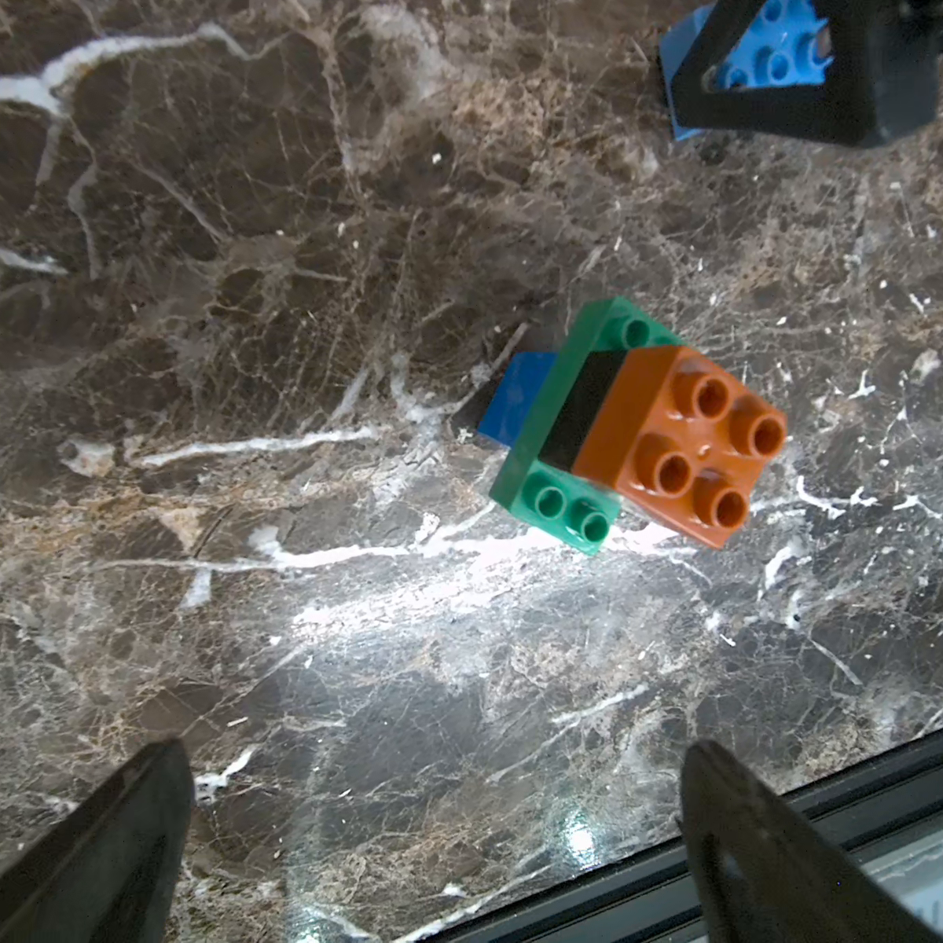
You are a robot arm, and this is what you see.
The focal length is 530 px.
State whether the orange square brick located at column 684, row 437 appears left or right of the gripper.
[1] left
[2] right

2

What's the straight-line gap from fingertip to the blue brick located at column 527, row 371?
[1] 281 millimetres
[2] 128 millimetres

2

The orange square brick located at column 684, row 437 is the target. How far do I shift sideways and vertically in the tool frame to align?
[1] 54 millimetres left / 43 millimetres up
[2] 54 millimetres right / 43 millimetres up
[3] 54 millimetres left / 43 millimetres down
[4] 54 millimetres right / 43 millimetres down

2

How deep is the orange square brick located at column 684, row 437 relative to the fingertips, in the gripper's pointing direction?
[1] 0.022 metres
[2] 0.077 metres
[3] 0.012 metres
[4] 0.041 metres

4

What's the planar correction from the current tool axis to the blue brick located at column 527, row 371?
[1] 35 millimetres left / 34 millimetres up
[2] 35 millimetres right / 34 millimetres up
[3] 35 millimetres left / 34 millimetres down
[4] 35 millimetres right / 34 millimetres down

2

